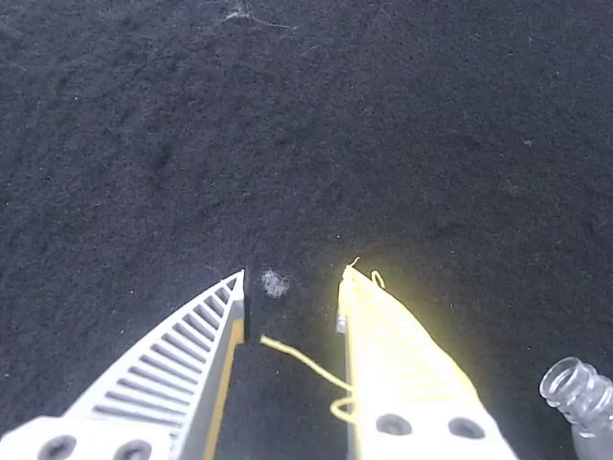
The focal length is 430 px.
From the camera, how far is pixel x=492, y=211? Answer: approximately 199 mm
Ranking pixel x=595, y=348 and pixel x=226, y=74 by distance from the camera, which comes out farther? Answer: pixel x=226, y=74
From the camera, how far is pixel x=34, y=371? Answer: approximately 152 mm
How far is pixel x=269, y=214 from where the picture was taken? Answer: approximately 186 mm
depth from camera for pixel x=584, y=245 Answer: approximately 196 mm
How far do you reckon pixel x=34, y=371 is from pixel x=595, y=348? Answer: approximately 213 mm
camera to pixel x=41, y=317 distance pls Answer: approximately 159 mm
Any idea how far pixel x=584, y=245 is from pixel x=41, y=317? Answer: approximately 227 mm
